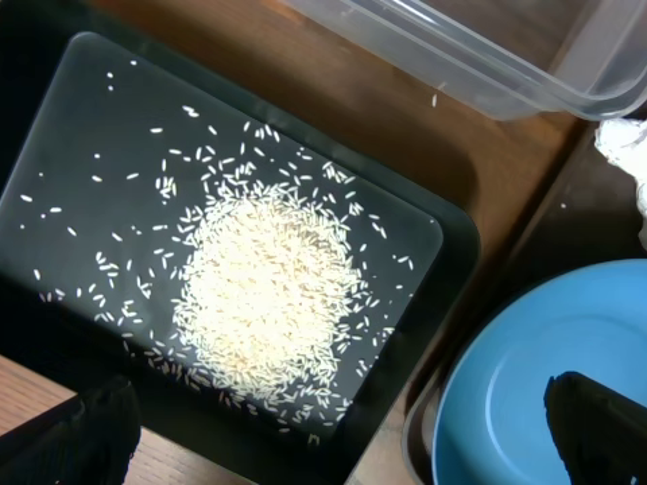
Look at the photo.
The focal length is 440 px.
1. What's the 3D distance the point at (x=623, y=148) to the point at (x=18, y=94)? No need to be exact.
338 millimeters
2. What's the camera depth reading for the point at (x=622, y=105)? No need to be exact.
156 millimeters
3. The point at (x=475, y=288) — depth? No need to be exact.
264 millimeters
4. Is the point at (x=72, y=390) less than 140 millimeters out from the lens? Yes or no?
no
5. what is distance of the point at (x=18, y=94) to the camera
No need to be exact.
248 millimeters
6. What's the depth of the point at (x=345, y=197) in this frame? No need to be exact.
258 millimeters
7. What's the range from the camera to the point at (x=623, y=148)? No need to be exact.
235 millimeters
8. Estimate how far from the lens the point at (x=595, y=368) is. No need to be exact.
260 millimeters
